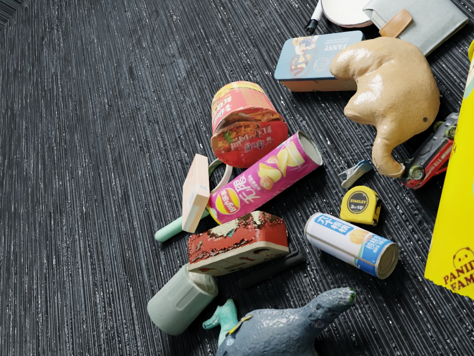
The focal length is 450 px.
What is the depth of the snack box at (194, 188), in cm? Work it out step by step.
Opposite edges: (196, 153), (193, 232)
Physical size parallel to the image plane ≈ 15.1 cm
Apparent size = √((196 − 193)² + (232 − 153)²) = 79 px
Distance from the camera = focal length × physical size ÷ apparent size = 450 × 15.1 ÷ 79 = 86.0 cm
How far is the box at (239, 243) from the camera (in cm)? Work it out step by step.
Opposite edges: (188, 259), (286, 227)
Physical size parallel to the image plane ≈ 17.4 cm
Apparent size = √((286 − 188)² + (259 − 227)²) = 103 px
Distance from the camera = focal length × physical size ÷ apparent size = 450 × 17.4 ÷ 103 = 76.0 cm
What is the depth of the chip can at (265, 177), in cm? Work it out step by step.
Opposite edges: (210, 214), (315, 145)
Physical size parallel to the image plane ≈ 21.8 cm
Apparent size = √((315 − 210)² + (214 − 145)²) = 126 px
Distance from the camera = focal length × physical size ÷ apparent size = 450 × 21.8 ÷ 126 = 77.9 cm
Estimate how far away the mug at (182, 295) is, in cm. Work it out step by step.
Opposite edges: (209, 275), (158, 328)
Physical size parallel to the image plane ≈ 13.5 cm
Apparent size = √((209 − 158)² + (328 − 275)²) = 74 px
Distance from the camera = focal length × physical size ÷ apparent size = 450 × 13.5 ÷ 74 = 82.1 cm
